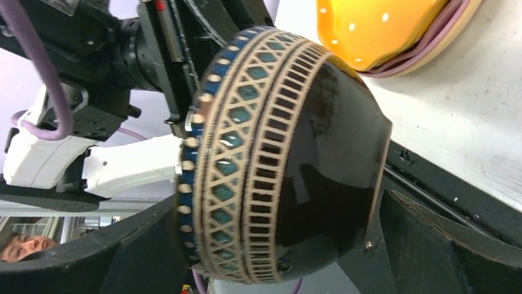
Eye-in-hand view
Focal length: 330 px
For someone standing behind the camera and looking the same way, is the orange white-dotted plate at (380,6) to their left or right?
=> Right.
Does moving the orange white-dotted plate at (380,6) to the image centre require decreasing its x-coordinate?
=> Yes.
